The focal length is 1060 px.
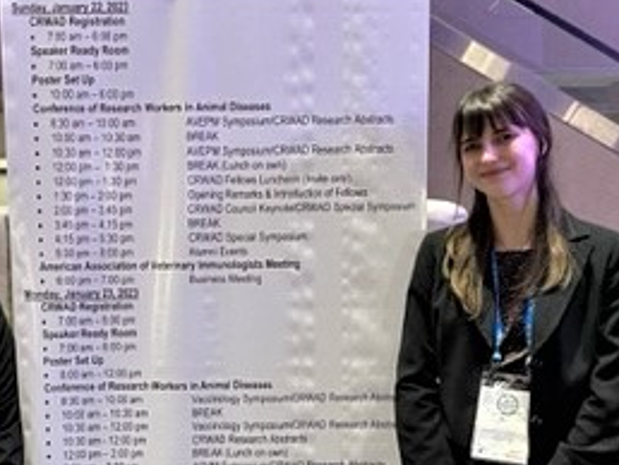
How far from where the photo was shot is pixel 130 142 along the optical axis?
2316 millimetres

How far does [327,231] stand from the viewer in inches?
91.8

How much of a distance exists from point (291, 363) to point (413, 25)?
2.51 ft

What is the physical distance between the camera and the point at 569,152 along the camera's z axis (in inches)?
241

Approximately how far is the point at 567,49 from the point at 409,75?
3271 mm

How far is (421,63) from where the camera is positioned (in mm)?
2335

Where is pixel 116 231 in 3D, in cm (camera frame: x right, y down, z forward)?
(-42, 0, 231)

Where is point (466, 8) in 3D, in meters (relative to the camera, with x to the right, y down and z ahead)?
(0.76, -1.08, 5.42)

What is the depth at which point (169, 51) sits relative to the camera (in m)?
2.32

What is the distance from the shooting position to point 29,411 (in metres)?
2.28

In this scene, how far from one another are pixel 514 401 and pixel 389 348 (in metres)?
0.38

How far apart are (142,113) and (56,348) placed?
21.5 inches

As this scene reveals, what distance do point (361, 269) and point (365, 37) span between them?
0.49m

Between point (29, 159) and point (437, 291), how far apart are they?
922 mm

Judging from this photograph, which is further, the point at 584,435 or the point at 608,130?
the point at 608,130

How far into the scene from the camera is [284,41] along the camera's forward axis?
2.33 metres

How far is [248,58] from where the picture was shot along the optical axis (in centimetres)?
232

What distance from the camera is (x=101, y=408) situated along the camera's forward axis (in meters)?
2.30

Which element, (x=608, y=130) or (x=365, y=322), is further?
(x=608, y=130)

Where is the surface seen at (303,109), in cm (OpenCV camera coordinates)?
(-2, -26, 233)
